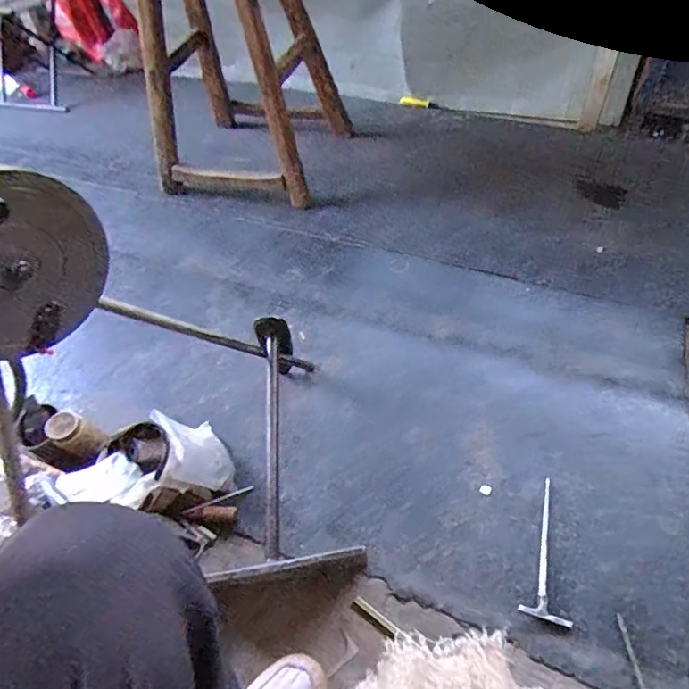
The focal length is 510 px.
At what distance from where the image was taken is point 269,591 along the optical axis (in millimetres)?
654

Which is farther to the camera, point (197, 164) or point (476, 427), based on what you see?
point (197, 164)

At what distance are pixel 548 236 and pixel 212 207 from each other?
0.728m

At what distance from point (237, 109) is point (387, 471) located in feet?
3.183

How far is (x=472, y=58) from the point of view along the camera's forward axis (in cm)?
118.7

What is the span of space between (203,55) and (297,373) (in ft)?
2.441

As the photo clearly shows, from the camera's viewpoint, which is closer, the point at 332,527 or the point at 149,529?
the point at 149,529

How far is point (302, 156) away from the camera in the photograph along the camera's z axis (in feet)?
3.723

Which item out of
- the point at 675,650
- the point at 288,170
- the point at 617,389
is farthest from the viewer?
the point at 288,170

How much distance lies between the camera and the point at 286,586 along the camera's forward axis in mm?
660

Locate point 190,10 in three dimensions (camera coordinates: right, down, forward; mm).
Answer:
(-301, -657, 1020)

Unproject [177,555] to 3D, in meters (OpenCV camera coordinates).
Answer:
(-0.102, 0.130, 0.324)

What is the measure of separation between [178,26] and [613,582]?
47.38 inches

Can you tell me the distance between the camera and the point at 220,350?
919 millimetres

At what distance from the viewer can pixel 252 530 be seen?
2.430ft

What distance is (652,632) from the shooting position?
61.1 cm

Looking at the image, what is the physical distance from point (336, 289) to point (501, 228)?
0.379 m

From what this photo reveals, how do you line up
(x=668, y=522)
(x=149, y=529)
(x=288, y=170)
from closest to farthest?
(x=149, y=529) < (x=668, y=522) < (x=288, y=170)

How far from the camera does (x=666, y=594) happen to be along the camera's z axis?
0.633 meters

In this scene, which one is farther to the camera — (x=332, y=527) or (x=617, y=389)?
(x=617, y=389)

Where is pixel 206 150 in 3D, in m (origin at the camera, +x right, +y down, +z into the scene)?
(-0.323, -0.458, 1.227)

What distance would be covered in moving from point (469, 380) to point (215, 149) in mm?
847

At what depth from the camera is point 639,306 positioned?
2.929 feet
